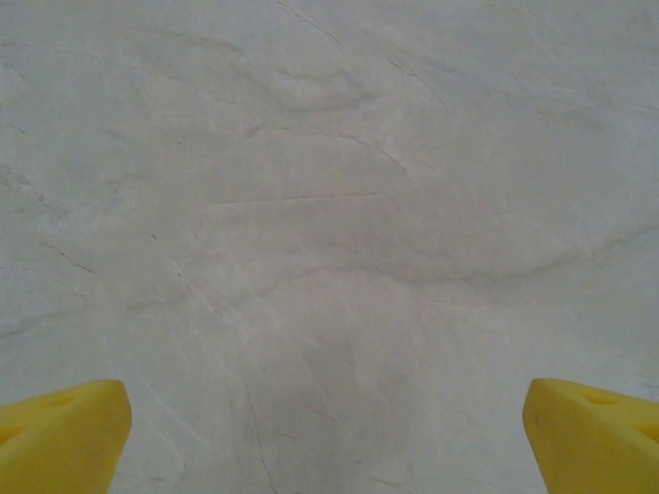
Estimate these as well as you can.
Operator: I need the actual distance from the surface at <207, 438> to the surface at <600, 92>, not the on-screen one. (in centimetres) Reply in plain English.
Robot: As the crow flies, the surface at <207, 438> to the surface at <600, 92> is 31.8cm.
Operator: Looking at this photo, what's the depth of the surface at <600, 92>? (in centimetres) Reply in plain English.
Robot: From where the picture was taken, the surface at <600, 92> is about 26.0cm away.
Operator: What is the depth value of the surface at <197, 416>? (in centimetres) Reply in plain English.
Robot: The surface at <197, 416> sits 21.2cm from the camera.
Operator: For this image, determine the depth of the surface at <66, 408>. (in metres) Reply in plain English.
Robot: The depth of the surface at <66, 408> is 0.075m.
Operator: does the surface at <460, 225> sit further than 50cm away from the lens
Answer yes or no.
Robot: No
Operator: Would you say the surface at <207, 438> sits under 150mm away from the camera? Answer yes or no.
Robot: No
